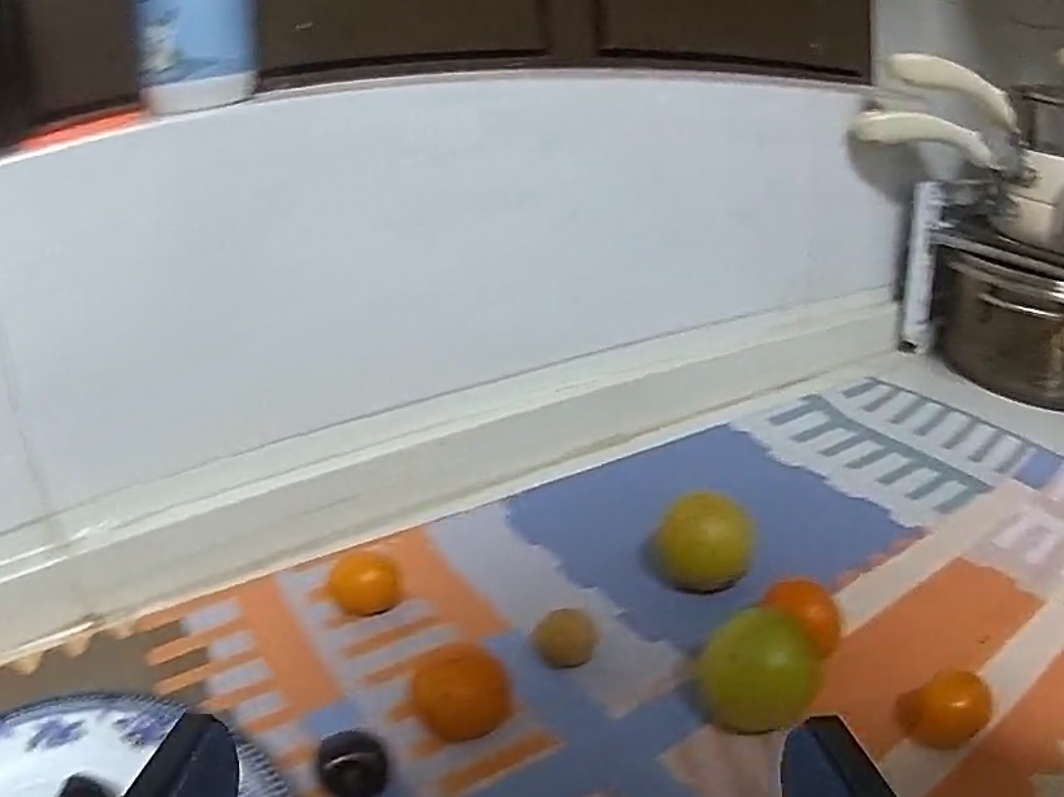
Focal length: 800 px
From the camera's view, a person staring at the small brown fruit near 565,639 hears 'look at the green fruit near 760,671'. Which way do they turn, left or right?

right

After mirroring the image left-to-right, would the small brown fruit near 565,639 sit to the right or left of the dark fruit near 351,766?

left

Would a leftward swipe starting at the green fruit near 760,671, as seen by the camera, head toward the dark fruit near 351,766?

yes

